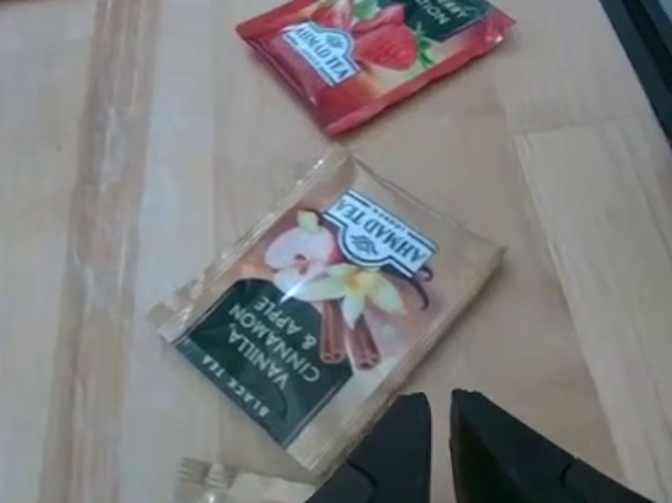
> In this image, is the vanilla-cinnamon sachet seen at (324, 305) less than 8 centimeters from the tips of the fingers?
yes
